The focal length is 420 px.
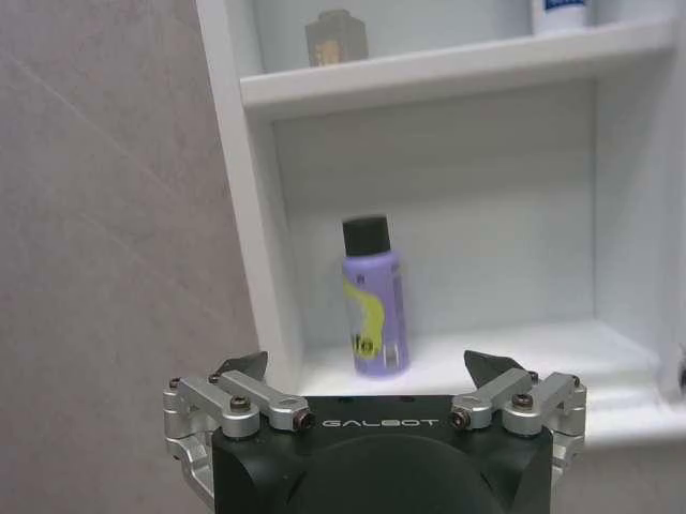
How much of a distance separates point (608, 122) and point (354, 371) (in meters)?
0.280

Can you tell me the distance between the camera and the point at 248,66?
287 mm

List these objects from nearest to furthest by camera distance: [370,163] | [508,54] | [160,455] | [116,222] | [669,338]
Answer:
[508,54] < [669,338] < [370,163] < [116,222] < [160,455]

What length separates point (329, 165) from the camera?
1.167 ft

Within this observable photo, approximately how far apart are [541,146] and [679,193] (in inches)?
4.55

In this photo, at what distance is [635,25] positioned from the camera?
0.797ft

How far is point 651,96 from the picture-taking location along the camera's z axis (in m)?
0.271

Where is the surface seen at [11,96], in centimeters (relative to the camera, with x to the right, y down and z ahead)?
(-29.1, -14.7, 36.4)

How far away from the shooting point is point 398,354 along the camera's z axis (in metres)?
0.318

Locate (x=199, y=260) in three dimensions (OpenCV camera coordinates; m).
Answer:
(-0.134, -0.003, 0.391)

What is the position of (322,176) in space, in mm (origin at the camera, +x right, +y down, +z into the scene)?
(-18, -75, 358)

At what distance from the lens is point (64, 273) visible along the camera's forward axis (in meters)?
0.401

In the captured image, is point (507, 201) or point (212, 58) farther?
point (507, 201)

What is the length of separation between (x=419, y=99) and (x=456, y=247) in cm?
12.9

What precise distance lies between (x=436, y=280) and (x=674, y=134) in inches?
7.72

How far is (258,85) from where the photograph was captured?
255mm

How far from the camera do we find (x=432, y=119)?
345 millimetres

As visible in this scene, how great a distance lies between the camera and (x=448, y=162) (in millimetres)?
354

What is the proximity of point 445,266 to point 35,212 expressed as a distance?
38.0 cm

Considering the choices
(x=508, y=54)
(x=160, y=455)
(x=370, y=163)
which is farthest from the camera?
(x=160, y=455)

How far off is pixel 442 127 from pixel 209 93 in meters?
0.198

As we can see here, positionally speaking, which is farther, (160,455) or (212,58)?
(160,455)

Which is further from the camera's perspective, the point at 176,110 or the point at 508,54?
the point at 176,110
